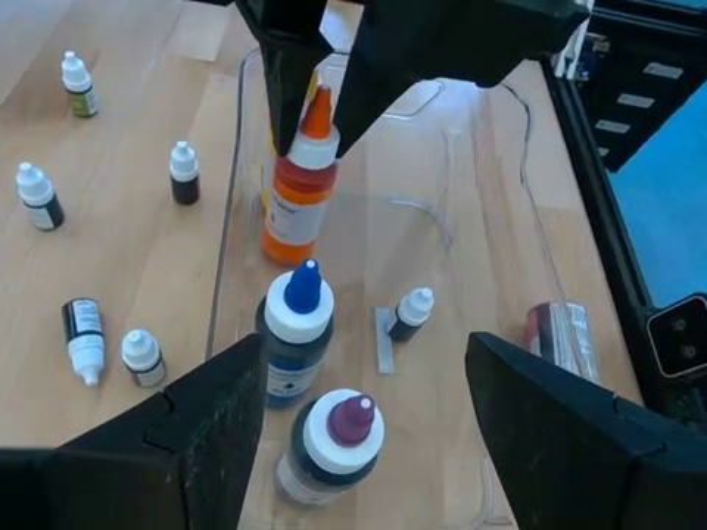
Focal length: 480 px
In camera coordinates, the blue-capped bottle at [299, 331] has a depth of 18.9 cm.
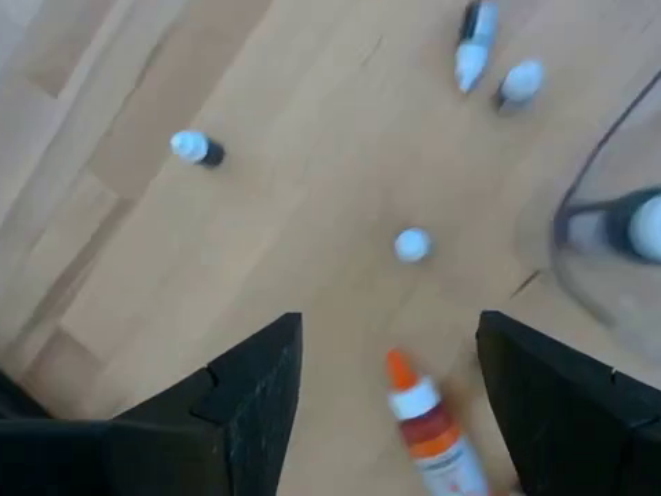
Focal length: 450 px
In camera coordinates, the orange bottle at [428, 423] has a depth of 25.6 cm.
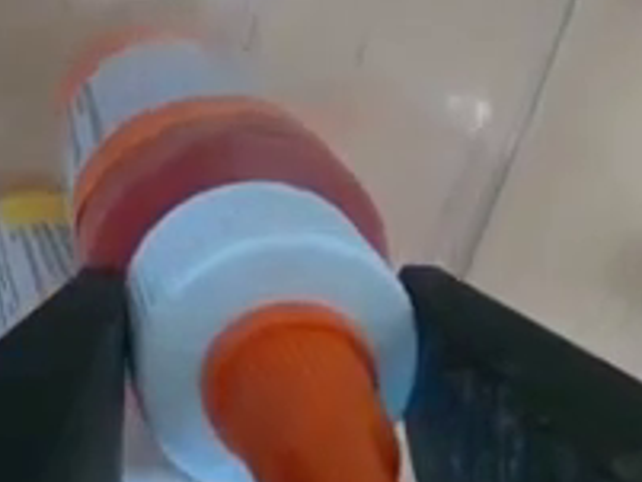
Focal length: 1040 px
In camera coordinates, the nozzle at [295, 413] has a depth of 8.5 cm.
